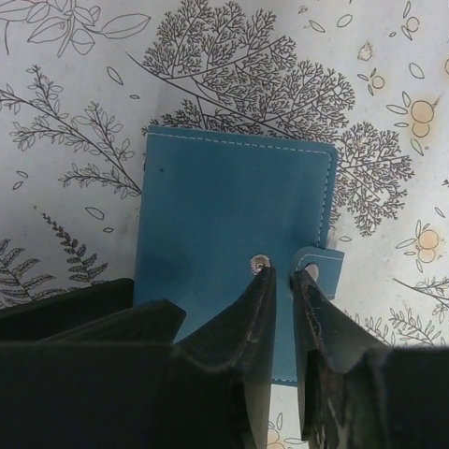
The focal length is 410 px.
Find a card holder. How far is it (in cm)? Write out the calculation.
Position in the image: (237, 189)
Endpoints: (137, 246), (340, 267)
Apparent span = √((340 - 137)² + (267 - 246)²) = 204 px
Physical span ≈ 8.6 cm
Distance from the camera = focal length × physical span / apparent span = 410 × 8.6 / 204 = 17.3 cm
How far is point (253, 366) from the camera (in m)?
0.078
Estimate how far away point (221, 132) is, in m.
0.176
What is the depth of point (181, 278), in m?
0.171
